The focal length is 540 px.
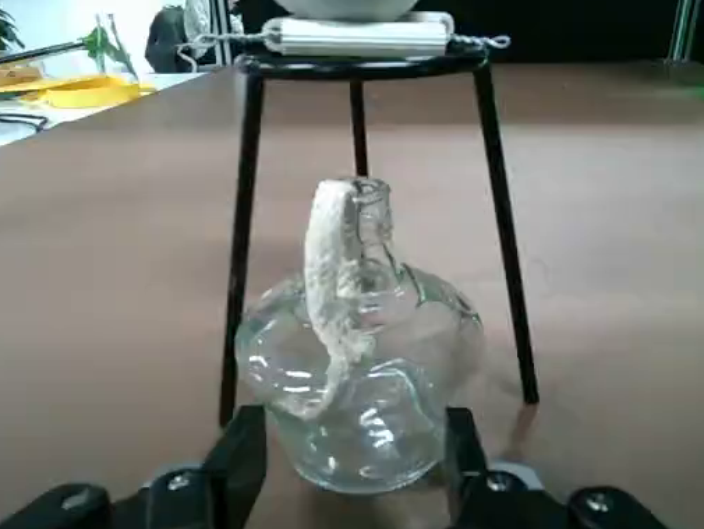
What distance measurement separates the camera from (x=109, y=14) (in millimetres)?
1140

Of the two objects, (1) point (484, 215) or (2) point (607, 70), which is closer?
(1) point (484, 215)

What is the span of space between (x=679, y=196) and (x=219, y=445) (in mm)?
406

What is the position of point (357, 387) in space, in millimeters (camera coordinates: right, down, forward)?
(2, 32, 144)

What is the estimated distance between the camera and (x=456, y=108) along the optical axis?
76.1cm

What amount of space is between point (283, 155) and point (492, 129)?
0.41m

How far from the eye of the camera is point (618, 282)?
0.929ft

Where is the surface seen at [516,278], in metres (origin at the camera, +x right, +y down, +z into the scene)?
(0.058, 0.005, 0.187)

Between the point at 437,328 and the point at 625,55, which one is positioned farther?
the point at 625,55

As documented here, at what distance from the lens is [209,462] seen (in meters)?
0.12

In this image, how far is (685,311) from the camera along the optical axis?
9.99 inches

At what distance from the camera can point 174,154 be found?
583 millimetres

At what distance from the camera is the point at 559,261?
309 millimetres

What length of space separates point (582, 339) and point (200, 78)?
1.15m

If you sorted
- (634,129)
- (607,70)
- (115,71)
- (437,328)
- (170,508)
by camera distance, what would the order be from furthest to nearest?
(115,71) > (607,70) > (634,129) > (437,328) > (170,508)

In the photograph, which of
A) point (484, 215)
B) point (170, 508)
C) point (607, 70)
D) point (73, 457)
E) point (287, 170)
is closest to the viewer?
point (170, 508)

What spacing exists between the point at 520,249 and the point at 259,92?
0.22 metres

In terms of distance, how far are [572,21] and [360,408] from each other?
1.31 metres

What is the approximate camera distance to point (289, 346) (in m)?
0.15

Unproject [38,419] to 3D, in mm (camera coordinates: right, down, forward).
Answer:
(-119, 59, 213)

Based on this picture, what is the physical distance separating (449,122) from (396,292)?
578 millimetres

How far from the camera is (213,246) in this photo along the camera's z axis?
355 mm

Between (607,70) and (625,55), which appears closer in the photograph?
(607,70)
